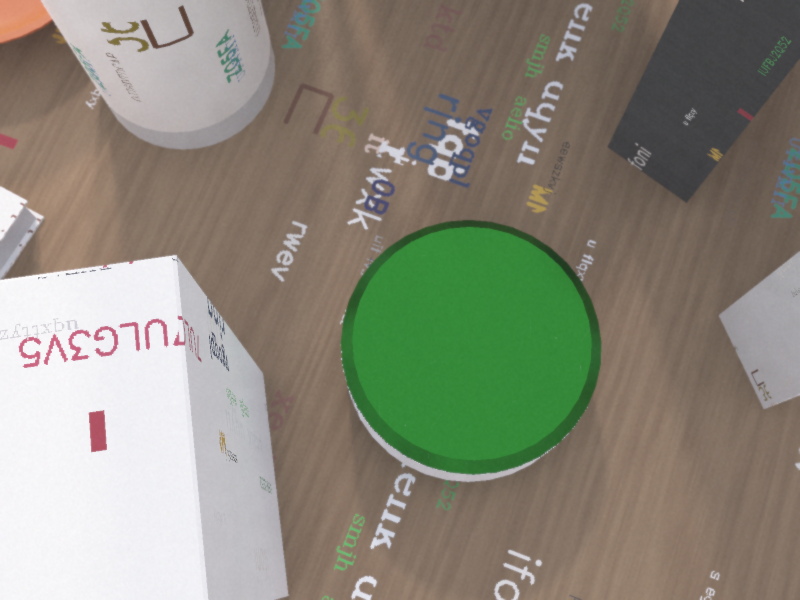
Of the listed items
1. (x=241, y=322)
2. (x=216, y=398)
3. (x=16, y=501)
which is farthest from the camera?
(x=241, y=322)

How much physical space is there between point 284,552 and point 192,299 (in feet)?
0.44

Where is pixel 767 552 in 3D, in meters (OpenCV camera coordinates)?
(0.124, 0.085, 0.325)

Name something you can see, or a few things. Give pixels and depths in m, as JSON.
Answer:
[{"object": "can", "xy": [470, 350], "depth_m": 0.308}]

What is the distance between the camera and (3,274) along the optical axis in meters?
0.35

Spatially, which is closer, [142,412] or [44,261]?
[142,412]

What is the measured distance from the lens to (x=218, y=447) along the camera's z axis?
0.749ft

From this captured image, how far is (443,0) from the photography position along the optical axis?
382 mm

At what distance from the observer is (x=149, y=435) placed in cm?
19.9

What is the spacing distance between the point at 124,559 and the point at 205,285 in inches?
6.64

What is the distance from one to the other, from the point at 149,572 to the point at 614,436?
0.19 m

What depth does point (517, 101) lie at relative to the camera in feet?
1.21

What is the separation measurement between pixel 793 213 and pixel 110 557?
0.28 m

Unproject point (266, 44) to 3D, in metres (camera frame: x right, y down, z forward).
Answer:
(-0.049, -0.093, 0.351)

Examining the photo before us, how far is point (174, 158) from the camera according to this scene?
364 mm

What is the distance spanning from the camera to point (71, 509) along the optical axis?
0.20m

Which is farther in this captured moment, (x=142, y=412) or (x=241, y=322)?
(x=241, y=322)

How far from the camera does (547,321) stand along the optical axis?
310 millimetres
